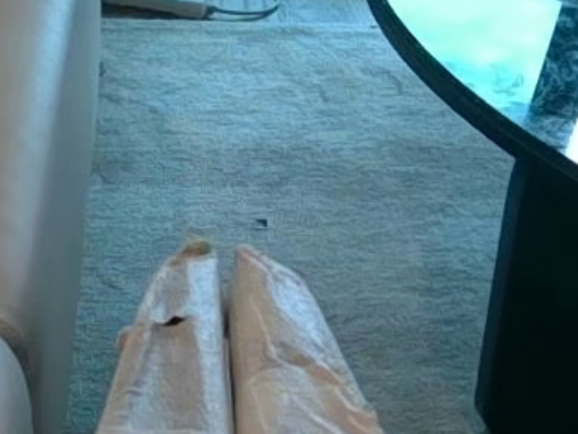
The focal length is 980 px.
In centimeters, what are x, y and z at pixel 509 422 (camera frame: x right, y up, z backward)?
(22.2, -21.3, -102.5)

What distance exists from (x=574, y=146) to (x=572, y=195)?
0.115 ft

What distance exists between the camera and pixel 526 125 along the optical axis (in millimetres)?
658

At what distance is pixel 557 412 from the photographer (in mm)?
1032

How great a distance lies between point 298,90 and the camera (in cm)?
161.4

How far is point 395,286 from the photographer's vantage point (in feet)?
4.049

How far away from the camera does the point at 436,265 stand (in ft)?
4.187

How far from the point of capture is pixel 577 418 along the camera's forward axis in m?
1.048

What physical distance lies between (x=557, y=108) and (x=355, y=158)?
0.793 metres

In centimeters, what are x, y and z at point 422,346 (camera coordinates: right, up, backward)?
(14.9, -15.2, -114.6)

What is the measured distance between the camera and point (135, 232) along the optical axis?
1276 millimetres

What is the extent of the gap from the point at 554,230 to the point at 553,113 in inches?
9.43

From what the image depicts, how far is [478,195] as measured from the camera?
1412mm

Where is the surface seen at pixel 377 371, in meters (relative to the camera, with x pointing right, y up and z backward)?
(0.096, -0.175, -1.103)

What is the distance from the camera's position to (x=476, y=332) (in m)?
1.176

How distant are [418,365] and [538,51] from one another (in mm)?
474

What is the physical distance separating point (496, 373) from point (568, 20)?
36.3 centimetres
